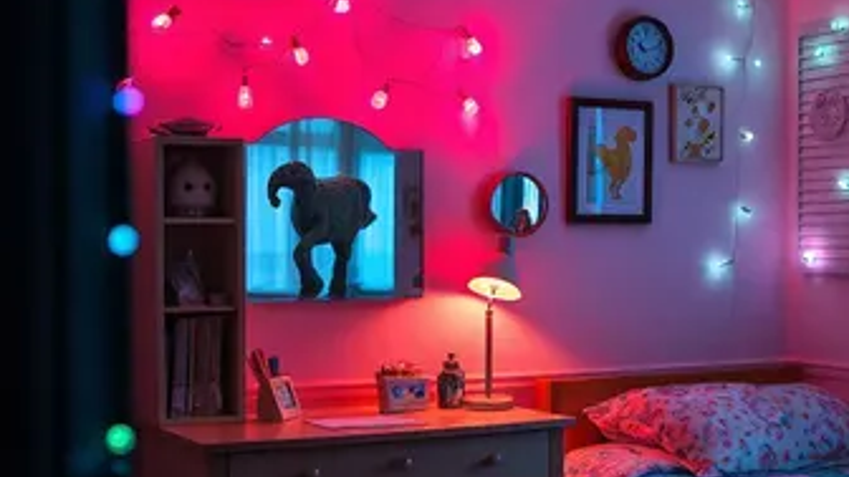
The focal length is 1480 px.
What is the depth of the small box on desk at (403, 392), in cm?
419.9
